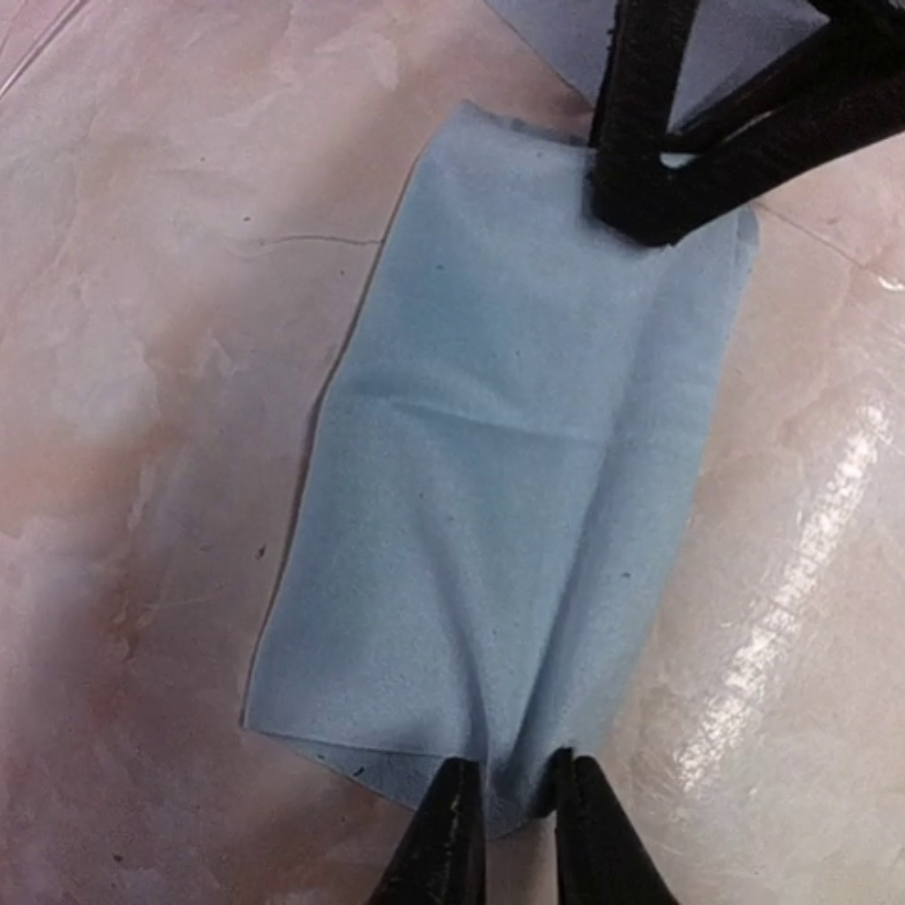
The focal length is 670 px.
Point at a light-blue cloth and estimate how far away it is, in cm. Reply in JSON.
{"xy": [515, 410], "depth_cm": 11.7}
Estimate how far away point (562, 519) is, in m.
0.114
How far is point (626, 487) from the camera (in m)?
0.115
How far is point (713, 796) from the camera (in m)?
0.105
